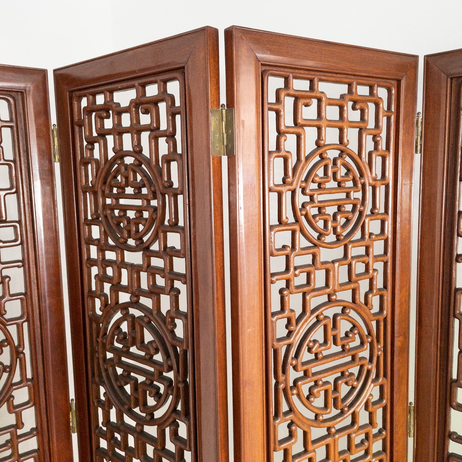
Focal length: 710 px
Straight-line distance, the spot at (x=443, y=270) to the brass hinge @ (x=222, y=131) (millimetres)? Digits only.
454
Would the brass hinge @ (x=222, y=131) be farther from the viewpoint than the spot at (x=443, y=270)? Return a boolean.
False
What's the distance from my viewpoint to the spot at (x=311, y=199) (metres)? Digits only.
1.103
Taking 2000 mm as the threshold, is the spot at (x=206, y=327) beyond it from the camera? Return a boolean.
False
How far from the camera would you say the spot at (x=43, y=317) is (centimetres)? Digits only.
125.2
